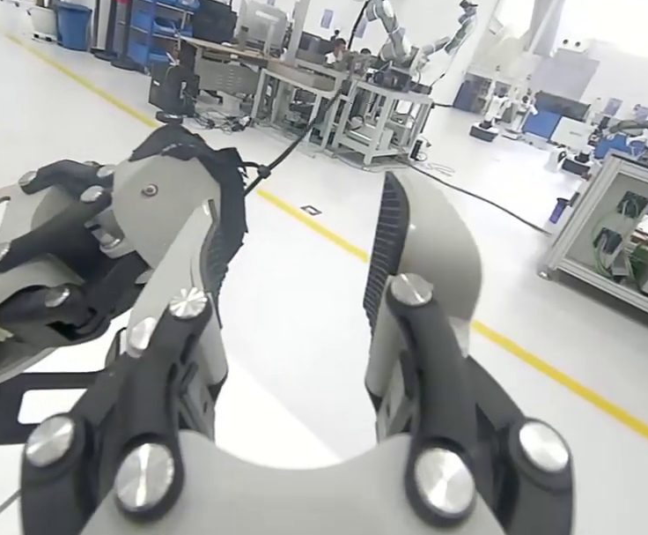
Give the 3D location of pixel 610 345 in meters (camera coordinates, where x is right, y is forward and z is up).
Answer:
(1.605, 2.449, -0.401)

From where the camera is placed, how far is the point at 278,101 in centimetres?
409.2

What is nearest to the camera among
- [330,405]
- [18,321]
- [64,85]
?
[18,321]

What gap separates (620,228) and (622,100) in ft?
14.285

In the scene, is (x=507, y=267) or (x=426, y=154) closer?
(x=507, y=267)

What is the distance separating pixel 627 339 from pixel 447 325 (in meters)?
3.046

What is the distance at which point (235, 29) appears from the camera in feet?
12.141

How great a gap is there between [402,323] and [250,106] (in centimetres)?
455.6

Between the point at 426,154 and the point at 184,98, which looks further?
the point at 426,154

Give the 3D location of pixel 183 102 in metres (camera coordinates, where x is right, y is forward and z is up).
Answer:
(-1.358, 3.448, 1.592)

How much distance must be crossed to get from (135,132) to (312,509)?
134.85 inches

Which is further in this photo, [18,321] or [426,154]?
[426,154]

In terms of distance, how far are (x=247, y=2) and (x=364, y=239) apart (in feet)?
9.543

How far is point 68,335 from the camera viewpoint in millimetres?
130

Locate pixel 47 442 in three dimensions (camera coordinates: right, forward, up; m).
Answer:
(-0.045, 0.066, -0.027)

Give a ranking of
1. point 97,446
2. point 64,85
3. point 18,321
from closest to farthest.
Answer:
point 97,446 < point 18,321 < point 64,85

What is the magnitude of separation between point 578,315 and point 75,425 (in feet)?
9.910

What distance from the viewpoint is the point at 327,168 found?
3.588 m

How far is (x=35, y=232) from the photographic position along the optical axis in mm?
121

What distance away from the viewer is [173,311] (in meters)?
0.081

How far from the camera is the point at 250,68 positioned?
153.95 inches

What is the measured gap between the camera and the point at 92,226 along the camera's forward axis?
0.421 ft

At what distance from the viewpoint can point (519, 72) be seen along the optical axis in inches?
237.78
